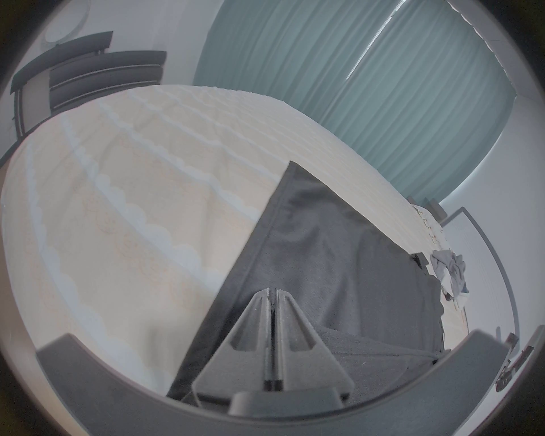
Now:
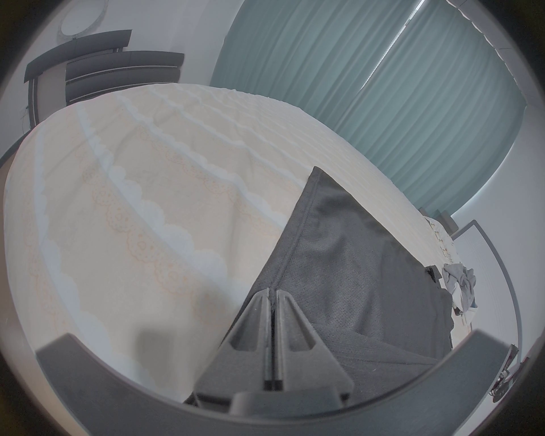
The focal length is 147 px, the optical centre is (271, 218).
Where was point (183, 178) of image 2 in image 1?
[162, 181]
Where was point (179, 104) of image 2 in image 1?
[159, 107]
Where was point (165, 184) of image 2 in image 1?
[146, 188]
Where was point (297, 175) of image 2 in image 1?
[272, 171]
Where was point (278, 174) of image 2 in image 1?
[253, 171]
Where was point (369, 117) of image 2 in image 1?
[354, 108]
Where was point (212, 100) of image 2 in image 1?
[192, 100]
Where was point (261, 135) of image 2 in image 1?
[239, 133]
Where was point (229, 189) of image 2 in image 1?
[204, 188]
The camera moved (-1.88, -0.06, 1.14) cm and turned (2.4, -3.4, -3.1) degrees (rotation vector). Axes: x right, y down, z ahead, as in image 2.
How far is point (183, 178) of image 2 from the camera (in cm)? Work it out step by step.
Match in image 1: (162, 181)
Lens distortion: too large to triangulate
Depth by eye ≈ 11.7 cm
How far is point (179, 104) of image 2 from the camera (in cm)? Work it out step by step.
Match in image 1: (159, 107)
Lens distortion: too large to triangulate
Depth by eye ≈ 20.2 cm
